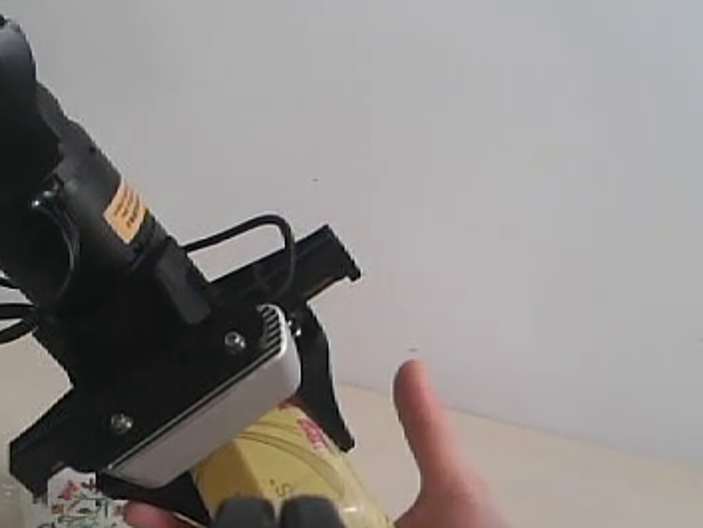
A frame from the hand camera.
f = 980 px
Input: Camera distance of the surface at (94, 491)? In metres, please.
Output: 0.540 m
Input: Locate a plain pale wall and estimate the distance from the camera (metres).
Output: (594, 118), 0.674 m
